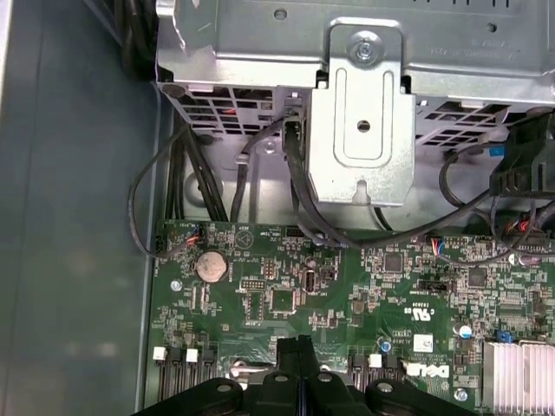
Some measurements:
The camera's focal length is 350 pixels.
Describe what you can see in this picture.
A green circuit board covered in small components sits inside a metal case, with dark cables running above it and a silver metal bracket near the top. A round coin-shaped battery and a finned heatsink are on the board. A black gripper reaches in from the bottom edge.
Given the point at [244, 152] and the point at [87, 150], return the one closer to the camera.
The point at [87, 150] is in front.
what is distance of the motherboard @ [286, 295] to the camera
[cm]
Estimated at 23.2 centimeters.
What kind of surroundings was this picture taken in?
It shows the inside of an open metal computer or server case.
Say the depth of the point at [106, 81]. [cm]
Maybe 16.3 centimeters.
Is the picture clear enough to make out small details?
It is reasonably clear and well lit, but the finest details and small printing are soft.
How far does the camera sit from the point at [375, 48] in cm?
Roughly 15.8 centimeters.
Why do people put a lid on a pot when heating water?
A lid keeps heat and steam in, so the water boils sooner.
